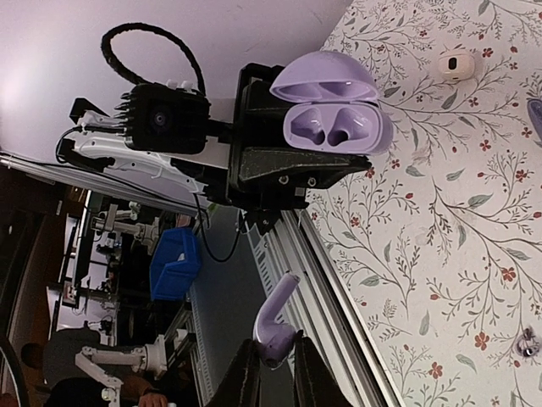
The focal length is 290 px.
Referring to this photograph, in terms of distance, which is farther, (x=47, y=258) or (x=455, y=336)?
(x=47, y=258)

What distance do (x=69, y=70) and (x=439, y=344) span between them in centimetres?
86.2

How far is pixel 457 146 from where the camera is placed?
11.76 inches

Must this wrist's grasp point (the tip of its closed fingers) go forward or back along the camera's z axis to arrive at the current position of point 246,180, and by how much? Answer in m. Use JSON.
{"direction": "forward", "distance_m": 0.086}

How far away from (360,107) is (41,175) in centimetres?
87.7

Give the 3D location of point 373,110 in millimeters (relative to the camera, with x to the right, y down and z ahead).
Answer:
(39, -35, 102)

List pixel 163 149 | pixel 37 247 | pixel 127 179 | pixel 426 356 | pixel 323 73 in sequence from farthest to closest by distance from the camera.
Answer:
pixel 37 247 > pixel 127 179 > pixel 426 356 > pixel 163 149 > pixel 323 73

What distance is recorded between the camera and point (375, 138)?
0.104 metres

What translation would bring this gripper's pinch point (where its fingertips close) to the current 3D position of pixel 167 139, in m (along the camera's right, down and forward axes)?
(-0.059, -0.086, 0.056)

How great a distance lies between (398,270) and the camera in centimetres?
33.2

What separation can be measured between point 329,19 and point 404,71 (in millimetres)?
359

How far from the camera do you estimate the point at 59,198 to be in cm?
80.3

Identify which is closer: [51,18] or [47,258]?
[51,18]

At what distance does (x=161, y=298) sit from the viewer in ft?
2.905

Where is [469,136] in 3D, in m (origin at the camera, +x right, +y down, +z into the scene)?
(0.238, -0.079, 0.286)

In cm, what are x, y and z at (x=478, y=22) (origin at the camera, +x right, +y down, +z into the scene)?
(29.3, -25.5, 28.2)

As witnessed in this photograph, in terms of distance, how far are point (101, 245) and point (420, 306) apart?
13.299 feet

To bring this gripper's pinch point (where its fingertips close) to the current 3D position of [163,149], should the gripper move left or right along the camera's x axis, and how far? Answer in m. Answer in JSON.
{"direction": "left", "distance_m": 0.061}

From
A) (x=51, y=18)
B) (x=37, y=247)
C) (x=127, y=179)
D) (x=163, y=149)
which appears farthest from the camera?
(x=37, y=247)

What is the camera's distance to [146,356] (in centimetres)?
91.2

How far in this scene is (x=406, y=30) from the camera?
398mm

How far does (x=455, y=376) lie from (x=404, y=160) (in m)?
0.279

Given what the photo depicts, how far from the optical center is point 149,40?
21.74 inches

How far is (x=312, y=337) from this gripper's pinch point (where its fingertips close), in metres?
0.369

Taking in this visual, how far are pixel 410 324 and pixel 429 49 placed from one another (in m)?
0.389

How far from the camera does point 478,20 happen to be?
281 mm

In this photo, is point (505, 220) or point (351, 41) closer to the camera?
point (505, 220)
